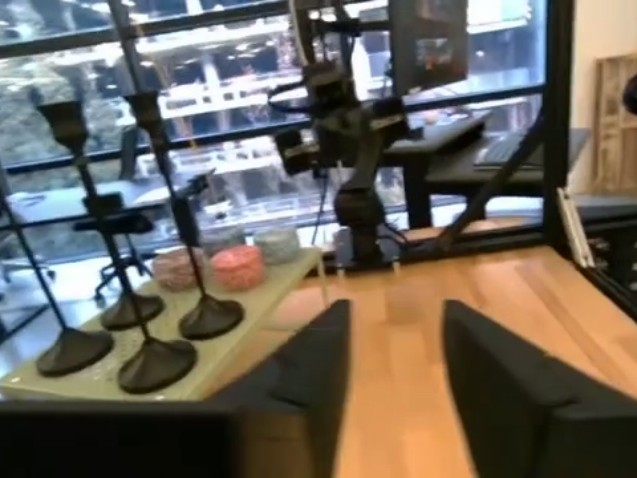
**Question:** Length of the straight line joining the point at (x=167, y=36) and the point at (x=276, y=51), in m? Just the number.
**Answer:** 0.83

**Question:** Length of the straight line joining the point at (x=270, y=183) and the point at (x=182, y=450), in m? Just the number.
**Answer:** 3.74

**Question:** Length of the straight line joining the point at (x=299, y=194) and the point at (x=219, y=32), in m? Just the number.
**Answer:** 1.38

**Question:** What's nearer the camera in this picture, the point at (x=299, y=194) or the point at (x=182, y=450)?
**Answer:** point at (x=182, y=450)

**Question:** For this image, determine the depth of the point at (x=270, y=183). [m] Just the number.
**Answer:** 3.72

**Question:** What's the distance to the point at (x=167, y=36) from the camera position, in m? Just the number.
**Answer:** 3.38

